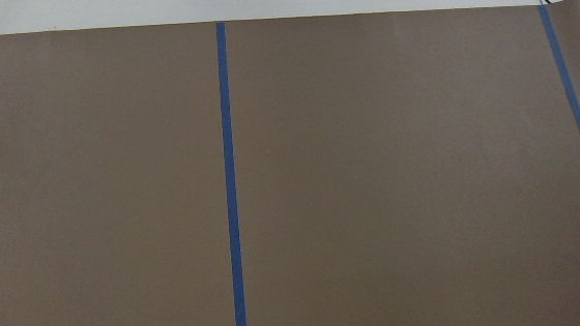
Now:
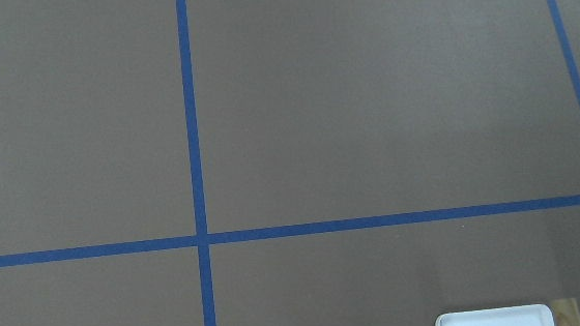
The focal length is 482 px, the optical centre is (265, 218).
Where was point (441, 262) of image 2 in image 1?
out of view
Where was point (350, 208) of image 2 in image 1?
out of view
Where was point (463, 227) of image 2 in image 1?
out of view
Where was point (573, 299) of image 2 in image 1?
out of view
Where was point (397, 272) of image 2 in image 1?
out of view
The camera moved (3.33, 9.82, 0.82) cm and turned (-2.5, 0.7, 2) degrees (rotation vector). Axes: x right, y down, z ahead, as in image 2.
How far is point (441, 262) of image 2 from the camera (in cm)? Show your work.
Same point in image 1: out of view, so can't triangulate
Estimated depth ≈ 44.6 cm
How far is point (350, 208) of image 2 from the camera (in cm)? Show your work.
Same point in image 1: out of view, so can't triangulate
Estimated depth ≈ 45.4 cm
